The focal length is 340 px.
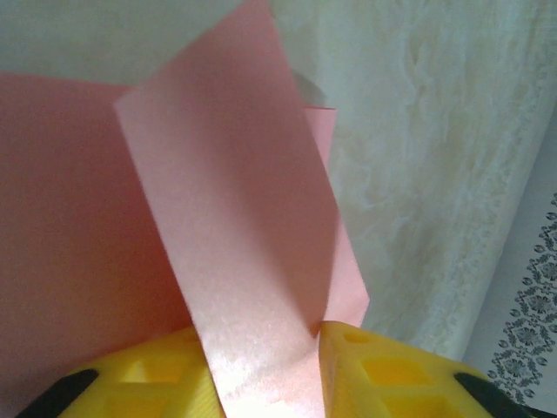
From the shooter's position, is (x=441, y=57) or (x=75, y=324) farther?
(x=441, y=57)

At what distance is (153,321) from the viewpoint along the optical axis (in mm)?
79

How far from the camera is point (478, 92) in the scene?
21.6cm

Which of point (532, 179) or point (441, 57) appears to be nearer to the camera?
point (441, 57)

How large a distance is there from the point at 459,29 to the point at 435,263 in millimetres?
161

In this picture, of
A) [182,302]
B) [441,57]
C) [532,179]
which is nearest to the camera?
[182,302]

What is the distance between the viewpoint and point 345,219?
13.5 centimetres

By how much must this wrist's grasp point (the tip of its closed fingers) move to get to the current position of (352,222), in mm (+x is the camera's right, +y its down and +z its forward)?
(32, -30, 46)

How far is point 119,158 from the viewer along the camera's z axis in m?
0.064

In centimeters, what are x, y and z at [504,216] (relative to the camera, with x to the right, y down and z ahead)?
(31.4, 0.6, 46.0)

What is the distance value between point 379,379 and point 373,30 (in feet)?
0.342

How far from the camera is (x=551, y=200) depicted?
1.879 ft

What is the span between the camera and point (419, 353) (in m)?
0.071

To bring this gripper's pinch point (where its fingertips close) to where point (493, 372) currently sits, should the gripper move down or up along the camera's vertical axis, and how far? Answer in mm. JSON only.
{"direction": "down", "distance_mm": 247}

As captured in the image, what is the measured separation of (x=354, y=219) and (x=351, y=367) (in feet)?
0.266

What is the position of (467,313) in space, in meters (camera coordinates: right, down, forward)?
(0.265, 0.139, 0.461)

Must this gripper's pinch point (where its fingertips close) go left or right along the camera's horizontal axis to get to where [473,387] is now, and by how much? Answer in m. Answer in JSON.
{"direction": "right", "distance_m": 0.034}

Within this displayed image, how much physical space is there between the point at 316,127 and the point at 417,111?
78 millimetres

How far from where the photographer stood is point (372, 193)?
14.6 centimetres

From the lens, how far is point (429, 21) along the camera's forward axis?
0.458 ft

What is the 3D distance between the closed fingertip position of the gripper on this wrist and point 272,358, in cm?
0.9

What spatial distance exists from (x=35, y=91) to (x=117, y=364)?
5.1cm

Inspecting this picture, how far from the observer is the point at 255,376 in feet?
0.268

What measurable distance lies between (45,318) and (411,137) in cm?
15.3

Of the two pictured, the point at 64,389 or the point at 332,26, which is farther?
the point at 332,26

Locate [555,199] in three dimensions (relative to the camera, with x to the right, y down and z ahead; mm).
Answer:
(476, -20, 569)

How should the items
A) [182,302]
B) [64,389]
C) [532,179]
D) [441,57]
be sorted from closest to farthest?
[64,389], [182,302], [441,57], [532,179]
